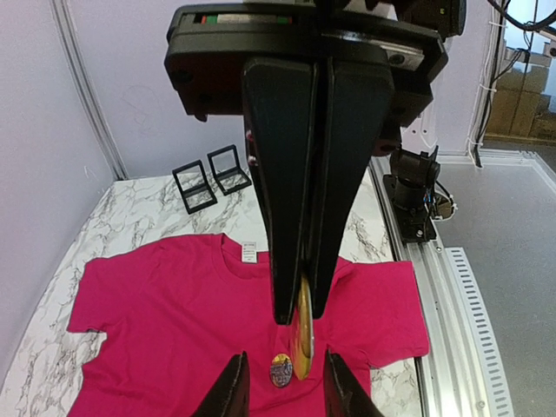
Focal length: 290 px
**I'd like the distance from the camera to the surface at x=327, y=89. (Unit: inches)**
About 3.1 in

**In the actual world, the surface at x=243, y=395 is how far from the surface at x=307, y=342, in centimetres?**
About 2.8 cm

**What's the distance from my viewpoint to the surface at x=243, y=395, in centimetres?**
About 8.2 cm

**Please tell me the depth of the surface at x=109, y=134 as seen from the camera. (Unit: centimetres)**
About 72.5 cm

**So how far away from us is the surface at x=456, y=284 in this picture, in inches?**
About 16.2 in

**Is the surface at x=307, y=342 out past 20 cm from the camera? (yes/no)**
No

